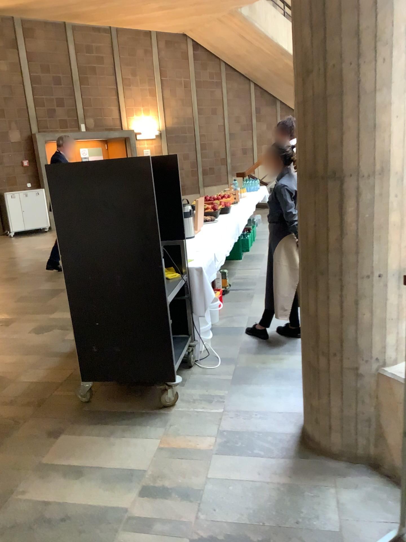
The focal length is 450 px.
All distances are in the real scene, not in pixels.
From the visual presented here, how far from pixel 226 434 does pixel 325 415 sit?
59 cm

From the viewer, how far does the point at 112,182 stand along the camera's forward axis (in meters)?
2.51

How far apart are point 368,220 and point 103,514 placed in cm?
172

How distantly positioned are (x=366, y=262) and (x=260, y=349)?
5.74 ft

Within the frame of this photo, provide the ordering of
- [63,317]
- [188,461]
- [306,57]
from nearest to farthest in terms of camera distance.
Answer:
1. [306,57]
2. [188,461]
3. [63,317]

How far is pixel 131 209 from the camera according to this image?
254 cm

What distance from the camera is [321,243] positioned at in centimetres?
201

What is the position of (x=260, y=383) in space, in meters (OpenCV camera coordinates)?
(0.38, 0.76, 3.02)

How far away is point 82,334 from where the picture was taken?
2.82 m

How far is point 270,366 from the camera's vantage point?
325cm

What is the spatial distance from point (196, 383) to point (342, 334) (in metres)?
1.32

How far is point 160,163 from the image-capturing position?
8.43 feet

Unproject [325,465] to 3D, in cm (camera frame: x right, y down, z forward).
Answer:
(59, 95, 219)

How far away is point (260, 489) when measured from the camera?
208 cm

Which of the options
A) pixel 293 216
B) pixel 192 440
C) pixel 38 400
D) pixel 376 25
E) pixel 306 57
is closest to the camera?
pixel 376 25

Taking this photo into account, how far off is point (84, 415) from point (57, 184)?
141cm

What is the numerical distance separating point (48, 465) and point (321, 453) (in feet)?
4.63

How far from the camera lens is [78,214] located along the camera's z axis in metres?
2.60

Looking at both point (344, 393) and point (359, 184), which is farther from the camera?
point (344, 393)

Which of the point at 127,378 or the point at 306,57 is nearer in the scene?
the point at 306,57

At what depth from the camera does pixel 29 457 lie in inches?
96.0

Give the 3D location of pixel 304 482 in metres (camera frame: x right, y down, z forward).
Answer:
(0.47, 0.99, 2.09)

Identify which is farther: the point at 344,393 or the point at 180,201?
the point at 180,201
